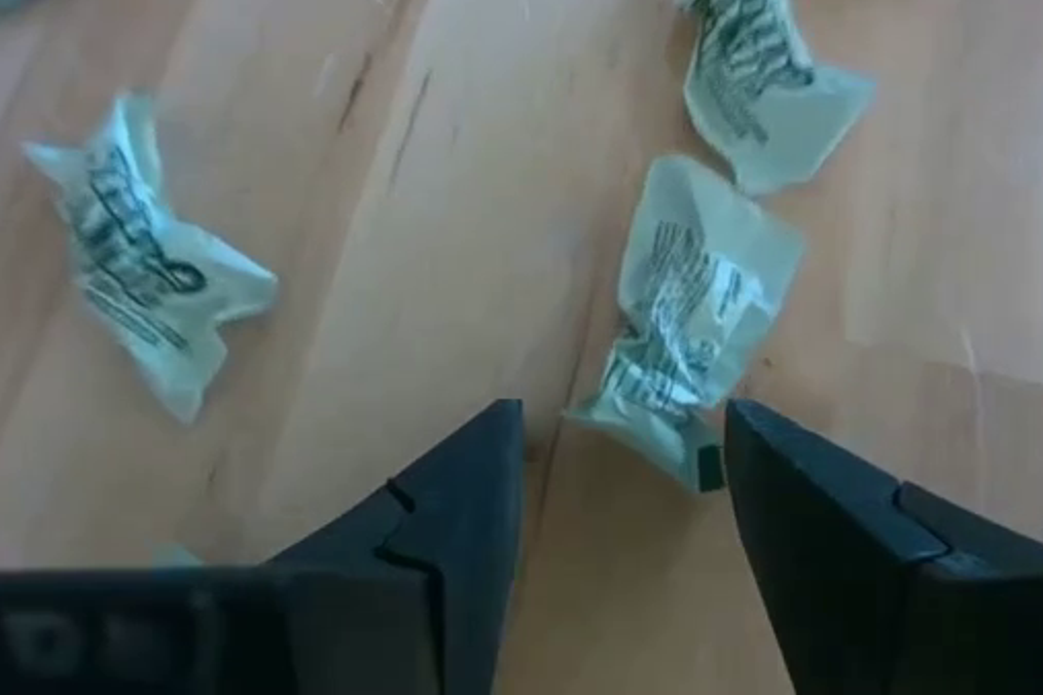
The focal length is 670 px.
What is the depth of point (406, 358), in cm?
11.5
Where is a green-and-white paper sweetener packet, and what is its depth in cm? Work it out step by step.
Pixel: (710, 264)
Edges: (617, 299), (755, 347)
Apparent span = √((755 − 617)² + (347 − 299)²) = 146 px
Actual span ≈ 2.6 cm
Distance = focal length × actual span ÷ apparent span = 670 × 2.6 ÷ 146 = 11.9 cm
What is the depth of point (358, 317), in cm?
11.7
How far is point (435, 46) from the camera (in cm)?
13.2
